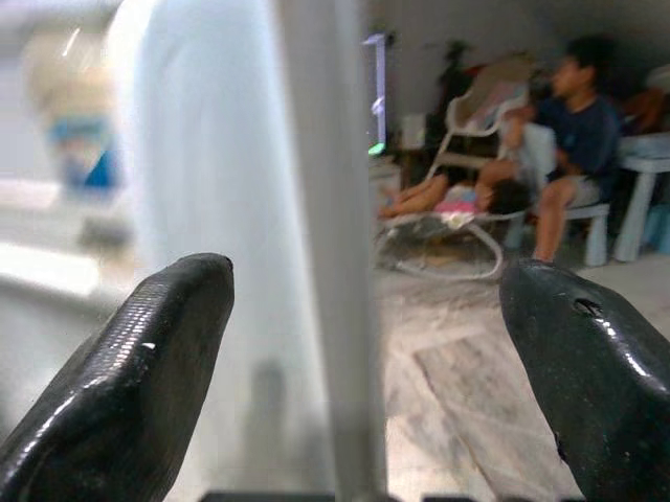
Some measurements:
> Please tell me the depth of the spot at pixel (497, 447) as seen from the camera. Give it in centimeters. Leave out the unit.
100.8
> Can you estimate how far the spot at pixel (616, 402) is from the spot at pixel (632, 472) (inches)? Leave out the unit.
0.4
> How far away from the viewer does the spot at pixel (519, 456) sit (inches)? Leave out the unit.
38.8
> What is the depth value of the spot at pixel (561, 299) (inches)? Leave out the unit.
3.0
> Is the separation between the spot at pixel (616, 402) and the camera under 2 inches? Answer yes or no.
No
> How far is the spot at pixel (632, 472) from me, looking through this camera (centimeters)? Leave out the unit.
6.0
